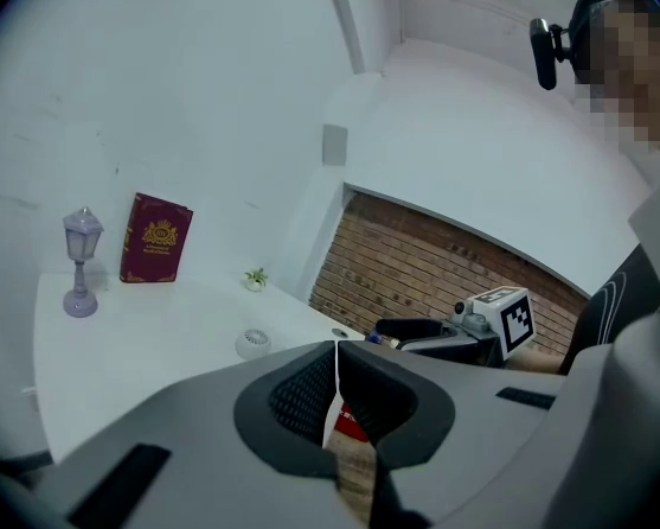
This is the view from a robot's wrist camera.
Give an estimate of the distance between the spot at [216, 285] and the spot at [311, 177]. Answer in cm. Answer: ~72.5 cm
Tell me how far into the scene the spot at [198, 352] sits, measured from the camera. Answer in cm. Answer: ~28.8 cm
Between the spot at [260, 323] and the spot at [478, 246], which is at greater depth? Answer: The spot at [478, 246]
